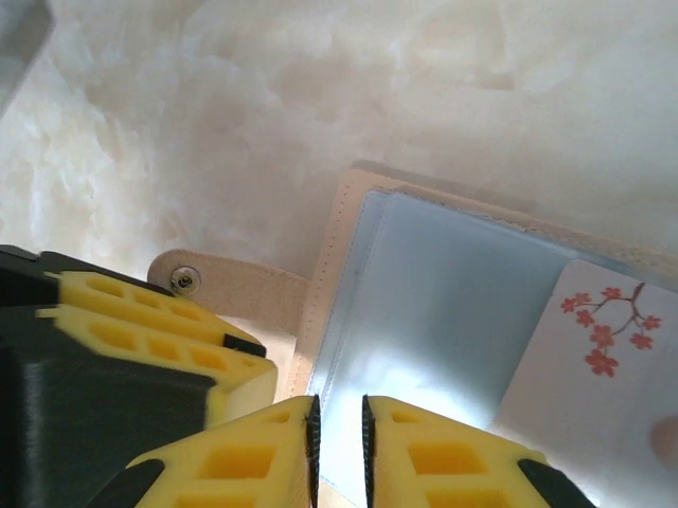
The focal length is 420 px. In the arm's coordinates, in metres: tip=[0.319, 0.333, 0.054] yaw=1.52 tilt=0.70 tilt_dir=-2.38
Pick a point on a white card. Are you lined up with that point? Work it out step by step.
White card: at (606, 330)
Going straight down, the gripper lands at: (404, 378)
Gap right in the picture ≈ 0.051 m
Gap up in the picture ≈ 0.018 m
Picture right, in the arm's axes = (cos(yaw), sin(yaw)) = (cos(1.52), sin(1.52)) = (0.051, 0.999)
Picture up, in the arm's axes = (-sin(yaw), cos(yaw)) = (-0.999, 0.051)
Move = gap right × picture right + gap up × picture up = 0.051 × (0.051, 0.999) + 0.018 × (-0.999, 0.051) = (-0.015, 0.052) m
New position = tip + move = (0.319, 0.333) + (-0.015, 0.052) = (0.304, 0.385) m
Distance to move = √((-0.015)² + 0.052²) = 0.054 m
Lined up (within 0.02 m)? 0.054 ≥ 0.02, so no
